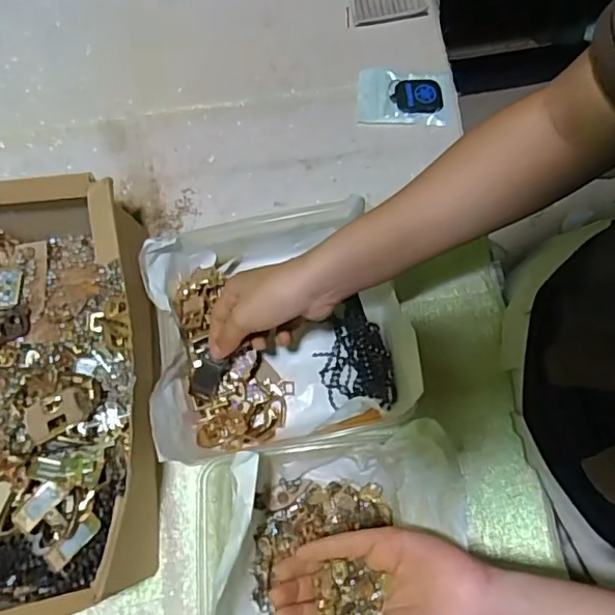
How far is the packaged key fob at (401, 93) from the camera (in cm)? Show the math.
Edges: (357, 96), (455, 98)
Real size ≈ 10.6 cm
Size in pixels = sqrt((455 - 357)^2 + (98 - 96)^2) = 98 px
Focal length ≈ 580 px
Distance from the camera = focal length * real size / size in pixels = 580 * 10.6 / 98 = 62.7 cm
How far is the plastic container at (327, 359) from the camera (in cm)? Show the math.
Edges: (150, 402), (418, 346)
Real size ≈ 24.3 cm
Size in pixels = sqrt((418 - 150)^2 + (402 - 346)^2) = 274 px
Distance from the camera = focal length * real size / size in pixels = 580 * 24.3 / 274 = 51.4 cm
